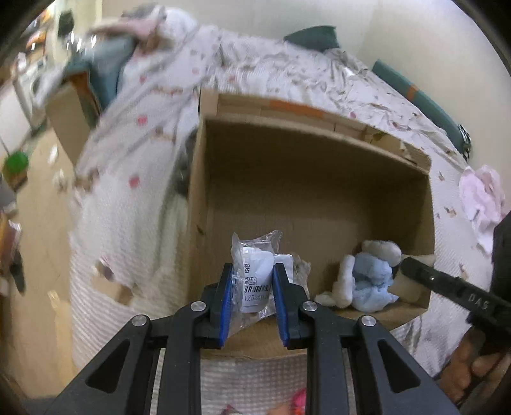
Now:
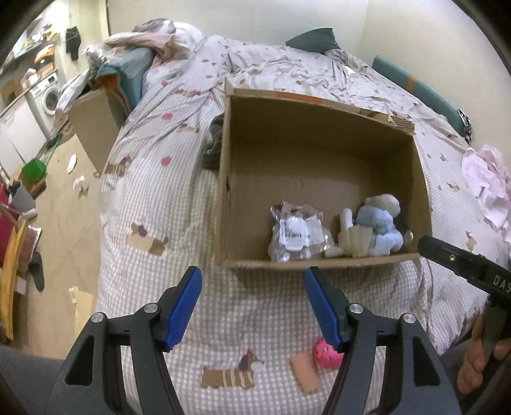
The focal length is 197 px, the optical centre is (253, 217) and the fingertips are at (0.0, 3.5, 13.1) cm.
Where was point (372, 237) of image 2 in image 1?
[367, 289]
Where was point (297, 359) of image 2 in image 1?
[276, 411]
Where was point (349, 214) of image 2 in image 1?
[351, 262]
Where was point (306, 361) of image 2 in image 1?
[285, 412]
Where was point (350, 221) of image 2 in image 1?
[350, 271]
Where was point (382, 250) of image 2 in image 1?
[375, 306]
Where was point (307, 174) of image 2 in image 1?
[300, 212]
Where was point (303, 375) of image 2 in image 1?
out of view
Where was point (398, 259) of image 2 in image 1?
[393, 318]
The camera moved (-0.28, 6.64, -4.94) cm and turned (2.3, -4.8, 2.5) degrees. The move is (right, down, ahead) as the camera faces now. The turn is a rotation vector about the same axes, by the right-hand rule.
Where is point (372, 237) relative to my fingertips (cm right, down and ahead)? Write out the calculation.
Same point in image 1: (367, 289)
Lens distortion: too large to triangulate
Estimated depth ≈ 23.7 cm
Right of the camera ≈ 16.6 cm
Down from the camera ≈ 2.8 cm
From the fingertips = (right, down, depth) − fingertips = (16.6, 2.8, 23.7) − (0.0, 3.5, 13.1) = (16.6, -0.7, 10.6) cm
Between the fingers? no
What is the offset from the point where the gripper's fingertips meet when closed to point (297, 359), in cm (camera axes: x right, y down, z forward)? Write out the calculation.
Same point in image 1: (276, 411)
Lens distortion: too large to triangulate
Estimated depth ≈ 17.8 cm
Right of the camera ≈ 5.0 cm
Down from the camera ≈ 16.2 cm
From the fingertips = (right, down, depth) − fingertips = (5.0, 16.2, 17.8) − (0.0, 3.5, 13.1) = (5.0, 12.7, 4.7) cm
Between the fingers? no
